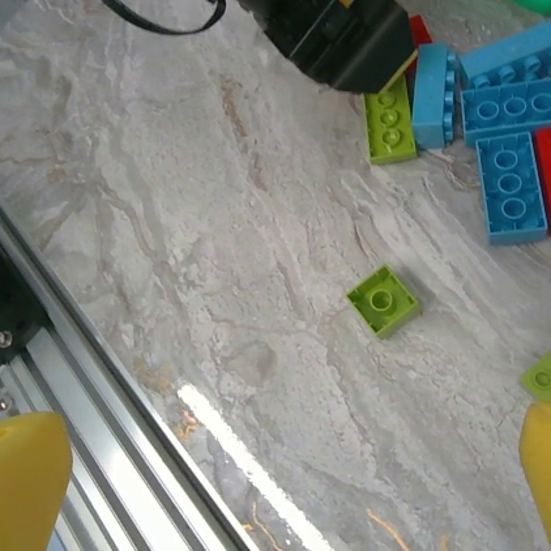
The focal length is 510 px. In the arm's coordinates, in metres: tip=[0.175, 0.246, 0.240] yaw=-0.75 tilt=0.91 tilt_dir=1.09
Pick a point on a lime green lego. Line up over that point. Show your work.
Lime green lego: at (381, 299)
Spot straight below the gripper: (424, 454)
Gap right in the image ≈ -0.013 m
Gap up in the image ≈ 0.087 m
Image right, in the arm's axes = (cos(yaw), sin(yaw)) = (cos(-0.75), sin(-0.75)) = (0.732, -0.682)
Image up, in the arm's axes = (-sin(yaw), cos(yaw)) = (0.682, 0.732)
Move = gap right × image right + gap up × image up = -0.013 × (0.732, -0.682) + 0.087 × (0.682, 0.732) = (0.050, 0.073) m
New position = tip + move = (0.175, 0.246) + (0.050, 0.073) = (0.225, 0.319) m
Distance to move = √(0.050² + 0.073²) = 0.088 m
Lined up to begin with (within 0.02 m)? 0.088 ≥ 0.02, so no
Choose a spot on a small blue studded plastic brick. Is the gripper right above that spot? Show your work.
Small blue studded plastic brick: at (526, 55)
Spot straight below the gripper: (424, 454)
Gap right in the image ≈ 0.095 m
Gap up in the image ≈ 0.227 m
Image right, in the arm's axes = (cos(yaw), sin(yaw)) = (cos(-0.75), sin(-0.75)) = (0.732, -0.682)
Image up, in the arm's axes = (-sin(yaw), cos(yaw)) = (0.682, 0.732)
Move = gap right × image right + gap up × image up = 0.095 × (0.732, -0.682) + 0.227 × (0.682, 0.732) = (0.224, 0.101) m
New position = tip + move = (0.175, 0.246) + (0.224, 0.101) = (0.399, 0.347) m
Distance to move = √(0.224² + 0.101²) = 0.246 m
Lined up (within 0.02 m)? 0.246 ≥ 0.02, so no
